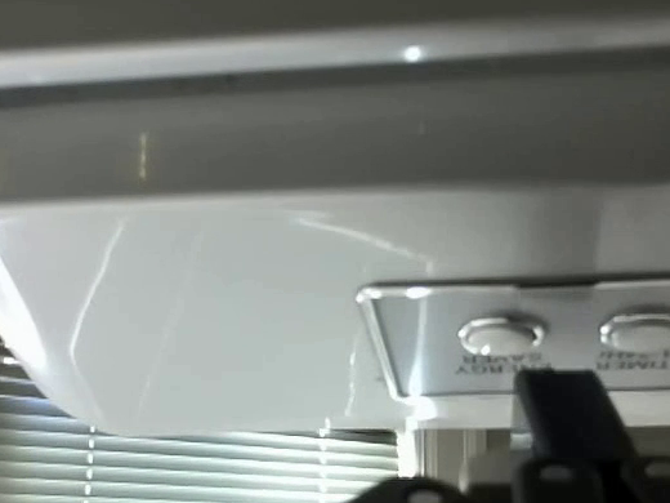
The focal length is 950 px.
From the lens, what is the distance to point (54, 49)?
133mm

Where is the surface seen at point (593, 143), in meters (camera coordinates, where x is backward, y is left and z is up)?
(-0.138, -0.038, 0.016)

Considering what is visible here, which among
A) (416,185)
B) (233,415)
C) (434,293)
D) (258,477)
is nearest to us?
(416,185)

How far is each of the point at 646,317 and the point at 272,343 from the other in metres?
0.071

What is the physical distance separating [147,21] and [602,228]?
0.242 feet

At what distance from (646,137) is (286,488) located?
1166 millimetres

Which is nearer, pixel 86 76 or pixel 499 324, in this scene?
pixel 86 76

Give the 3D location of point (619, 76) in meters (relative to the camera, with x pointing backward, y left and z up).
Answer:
(-0.137, -0.041, 0.025)

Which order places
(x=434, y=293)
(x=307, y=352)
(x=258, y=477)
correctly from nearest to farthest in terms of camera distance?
(x=434, y=293)
(x=307, y=352)
(x=258, y=477)

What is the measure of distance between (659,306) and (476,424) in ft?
0.218

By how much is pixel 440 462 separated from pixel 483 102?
115.4 centimetres

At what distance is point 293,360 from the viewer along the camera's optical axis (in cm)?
19.1

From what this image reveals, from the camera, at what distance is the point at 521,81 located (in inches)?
5.50

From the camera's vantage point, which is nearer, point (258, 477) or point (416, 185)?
point (416, 185)

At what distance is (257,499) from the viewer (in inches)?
48.36

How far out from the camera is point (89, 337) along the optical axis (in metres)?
0.190

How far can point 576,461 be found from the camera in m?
0.127

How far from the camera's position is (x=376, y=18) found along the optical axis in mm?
126

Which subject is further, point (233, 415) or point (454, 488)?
point (233, 415)

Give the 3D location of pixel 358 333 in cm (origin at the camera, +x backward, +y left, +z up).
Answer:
(-17.9, -0.5, -1.6)

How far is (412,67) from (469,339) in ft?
0.193

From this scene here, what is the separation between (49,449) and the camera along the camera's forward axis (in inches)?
45.02

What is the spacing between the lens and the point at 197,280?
0.550 ft
